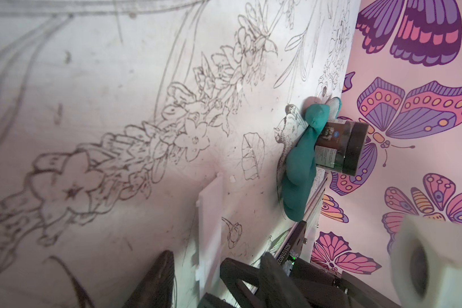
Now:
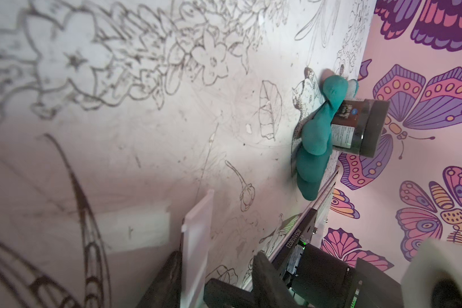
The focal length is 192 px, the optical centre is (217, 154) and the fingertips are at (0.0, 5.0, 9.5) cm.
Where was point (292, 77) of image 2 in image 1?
[273, 119]
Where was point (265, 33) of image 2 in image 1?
[244, 95]
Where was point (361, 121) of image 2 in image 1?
[342, 142]
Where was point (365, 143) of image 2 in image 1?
[347, 162]
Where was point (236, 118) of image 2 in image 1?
[220, 175]
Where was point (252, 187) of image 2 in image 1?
[238, 225]
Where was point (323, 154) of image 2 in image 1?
[307, 179]
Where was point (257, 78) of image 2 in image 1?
[238, 135]
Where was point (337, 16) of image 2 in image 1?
[315, 50]
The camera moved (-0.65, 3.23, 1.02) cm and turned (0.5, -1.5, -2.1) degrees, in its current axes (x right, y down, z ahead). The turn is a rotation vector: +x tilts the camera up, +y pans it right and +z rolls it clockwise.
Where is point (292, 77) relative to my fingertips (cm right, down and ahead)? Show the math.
Same point in image 1: (273, 119)
Lens distortion: small
Without the rotation = (273, 119) rotated by (-0.5, 1.5, 2.1) degrees = (280, 123)
Parallax in y = 123 − 77 = 46 px
Pixels from centre = 123 − 154 = -31 px
Depth = (focal length × move down − pixels from centre × move ahead) ÷ parallax = (192 × 3.23 − (-31) × 1.02) ÷ 46 = (620.16 − (-31.62)) ÷ 46 = 651.78 ÷ 46 = 14.2 cm
Right of the camera ≈ 5.6 cm
Down from the camera ≈ -5.4 cm
From the fingertips = (right, down, depth) − fingertips = (5.6, -5.4, 14.2) − (0.0, 5.0, 9.5) = (5.6, -10.4, 4.7) cm
Would the fingertips close on that exact spot? no
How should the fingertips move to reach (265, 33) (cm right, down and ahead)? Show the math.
Same point in image 1: (244, 95)
Lens distortion: small
Without the rotation = (244, 95) rotated by (-0.5, 1.5, 2.1) degrees = (251, 98)
Parallax in y = 98 − 33 = 65 px
Pixels from centre = 98 − 154 = -56 px
Depth = (focal length × move down − pixels from centre × move ahead) ÷ parallax = (192 × 3.23 − (-56) × 1.02) ÷ 65 = (620.16 − (-57.12)) ÷ 65 = 677.28 ÷ 65 = 10.4 cm
Right of the camera ≈ 2.6 cm
Down from the camera ≈ -6.2 cm
From the fingertips = (right, down, depth) − fingertips = (2.6, -6.2, 10.4) − (0.0, 5.0, 9.5) = (2.6, -11.2, 0.9) cm
Would the fingertips close on that exact spot? no
